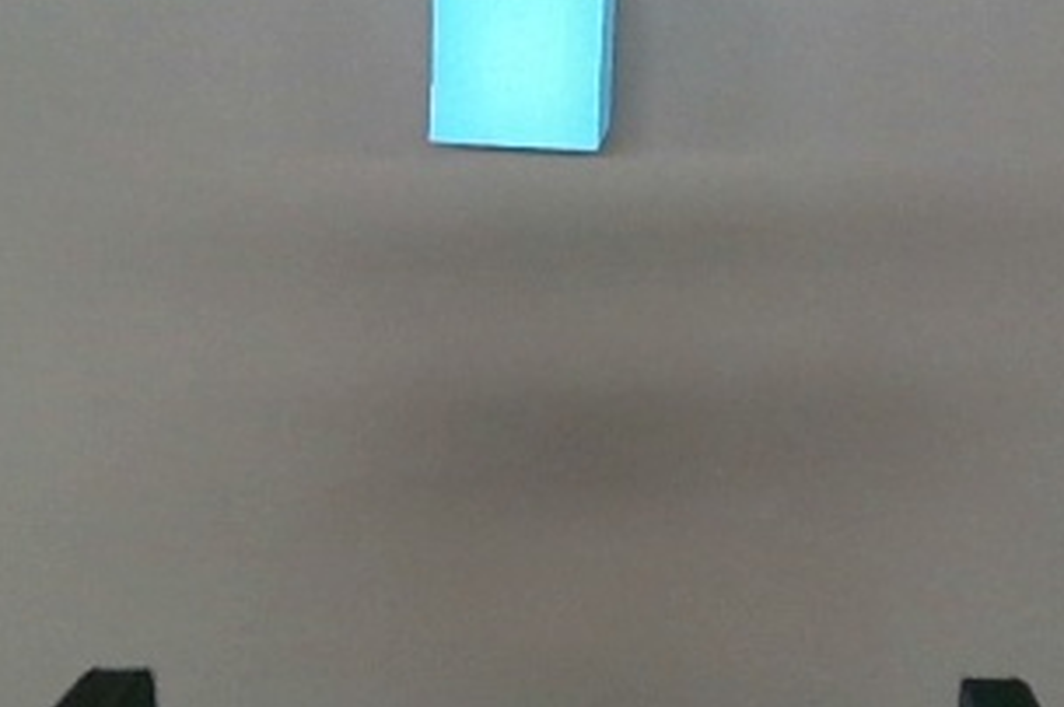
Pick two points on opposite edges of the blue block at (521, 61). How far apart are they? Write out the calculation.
Physical size ~ 6.3 cm
Opposite edges: (435, 58), (610, 65)
Apparent size = sqrt((610 - 435)**2 + (65 - 58)**2) = 175 px
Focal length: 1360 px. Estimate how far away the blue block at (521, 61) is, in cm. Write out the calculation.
Distance = focal length * physical size / apparent size = 1360 * 6.3 / 175 = 49.0 cm
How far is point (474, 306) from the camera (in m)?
0.558
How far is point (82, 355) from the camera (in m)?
0.567
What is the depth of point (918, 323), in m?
0.554
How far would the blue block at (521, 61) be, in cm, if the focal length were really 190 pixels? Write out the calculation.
Distance = focal length * physical size / apparent size = 190 * 6.3 / 175 = 6.8 cm
